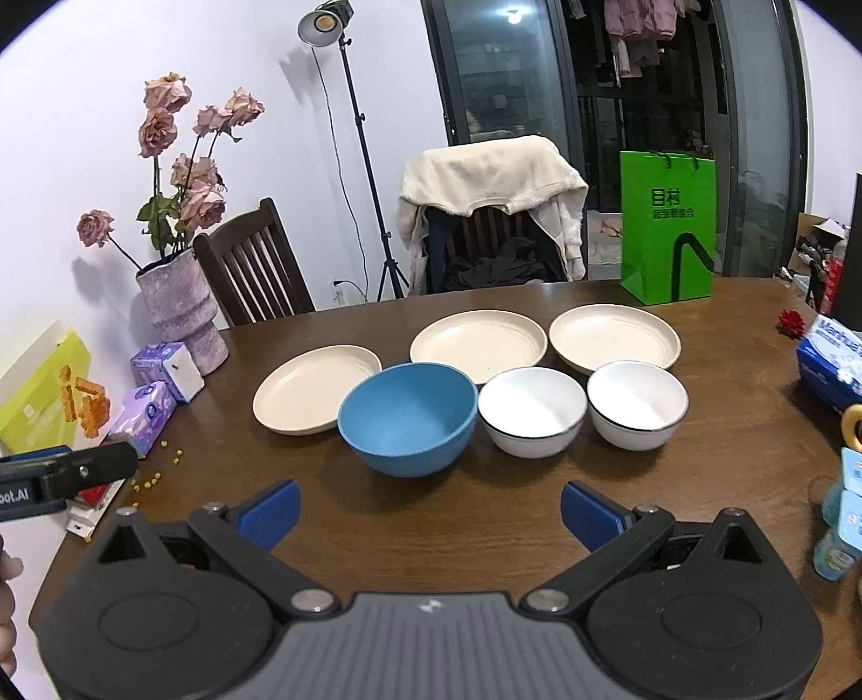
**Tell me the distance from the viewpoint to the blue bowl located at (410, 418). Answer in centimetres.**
50.5

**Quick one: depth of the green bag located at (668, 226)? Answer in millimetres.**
587

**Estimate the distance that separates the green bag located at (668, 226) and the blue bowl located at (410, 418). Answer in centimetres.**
56.6

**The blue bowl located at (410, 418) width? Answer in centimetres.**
15.6

